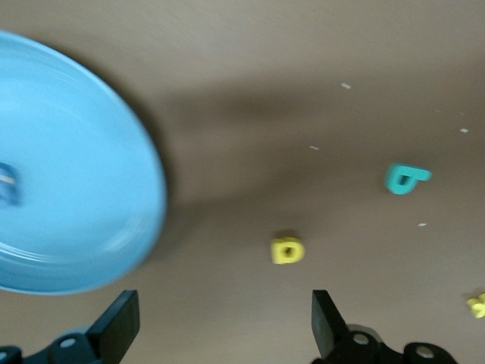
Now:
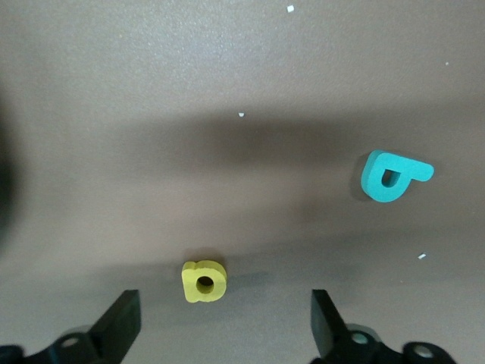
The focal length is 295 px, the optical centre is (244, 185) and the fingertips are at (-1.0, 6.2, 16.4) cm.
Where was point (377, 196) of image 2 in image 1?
[395, 191]
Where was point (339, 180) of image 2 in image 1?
[371, 181]
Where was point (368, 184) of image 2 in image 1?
[389, 184]
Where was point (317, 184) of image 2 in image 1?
[357, 185]
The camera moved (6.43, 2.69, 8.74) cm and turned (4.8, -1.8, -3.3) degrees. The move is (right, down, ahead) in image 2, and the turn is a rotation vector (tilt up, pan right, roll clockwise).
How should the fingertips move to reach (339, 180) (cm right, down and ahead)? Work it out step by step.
Match in image 1: (371, 181)
Lens distortion: small
Corrected for the turn = (371, 181) rotated by (-4.8, 1.8, 3.3) degrees = (382, 214)
Parallax in x = 382 − 339 = 43 px
Pixels from centre = 382 − 244 = 138 px
Depth = (focal length × move right − pixels from centre × move ahead) ÷ parallax = (295 × 6.43 − 138 × 8.74) ÷ 43 = (1896.85 − 1206.12) ÷ 43 = 690.73 ÷ 43 = 16.1 cm
Right of the camera = (x − centre x) × depth ÷ focal length = (339 − 244) × 16.1 ÷ 295 = 5.2 cm
Down from the camera = (y − centre y) × depth ÷ focal length = (180 − 185) × 16.1 ÷ 295 = -0.3 cm
Offset = (right, down, depth) − fingertips = (5.2, -0.3, 16.1) − (-1.0, 6.2, 16.4) = (6.2, -6.5, -0.3) cm
Between the fingers? no
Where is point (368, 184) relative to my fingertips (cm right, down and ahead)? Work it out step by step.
Match in image 1: (389, 184)
Lens distortion: small
Corrected for the turn = (389, 184) rotated by (-4.8, 1.8, 3.3) degrees = (400, 218)
Parallax in y = 218 − 184 = 34 px
Pixels from centre = 218 − 185 = 33 px
Depth = (focal length × move down − pixels from centre × move ahead) ÷ parallax = (295 × 2.69 − 33 × 8.74) ÷ 34 = (793.55 − 288.42) ÷ 34 = 505.13 ÷ 34 = 14.9 cm
Right of the camera = (x − centre x) × depth ÷ focal length = (368 − 244) × 14.9 ÷ 295 = 6.3 cm
Down from the camera = (y − centre y) × depth ÷ focal length = (184 − 185) × 14.9 ÷ 295 = -0.1 cm
Offset = (right, down, depth) − fingertips = (6.3, -0.1, 14.9) − (-1.0, 6.2, 16.4) = (7.3, -6.3, -1.5) cm
Between the fingers? no
